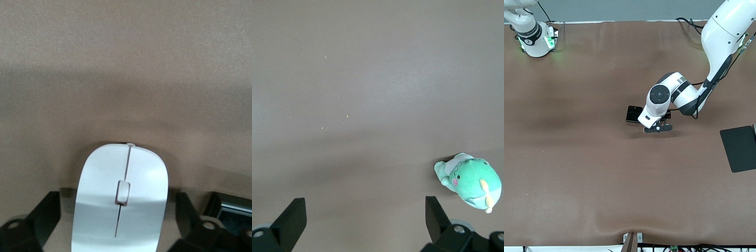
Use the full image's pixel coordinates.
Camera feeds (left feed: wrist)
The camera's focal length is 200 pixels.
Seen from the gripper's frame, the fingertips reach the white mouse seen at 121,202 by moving 0.5 centimeters right, 2.2 centimeters up and 4.2 centimeters back.
